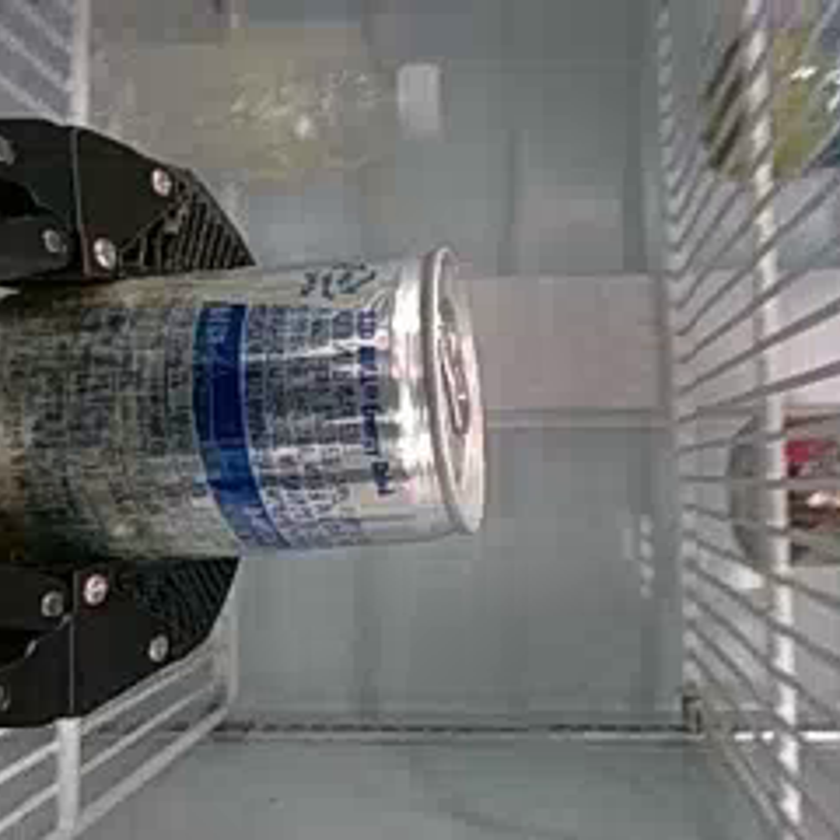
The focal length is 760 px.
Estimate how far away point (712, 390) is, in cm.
46.0
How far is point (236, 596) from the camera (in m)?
0.479
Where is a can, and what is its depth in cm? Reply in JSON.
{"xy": [225, 411], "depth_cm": 12.2}
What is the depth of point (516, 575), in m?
0.483
